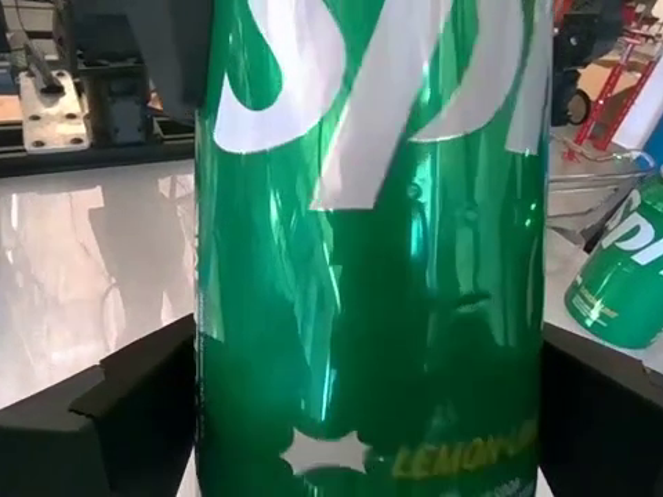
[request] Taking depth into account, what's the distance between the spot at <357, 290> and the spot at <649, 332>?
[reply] roughly 327mm
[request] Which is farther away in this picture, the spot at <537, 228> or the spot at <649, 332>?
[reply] the spot at <649, 332>
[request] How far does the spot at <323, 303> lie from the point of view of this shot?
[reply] roughly 64mm
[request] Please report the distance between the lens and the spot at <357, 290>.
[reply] roughly 63mm
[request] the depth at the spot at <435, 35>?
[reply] roughly 61mm
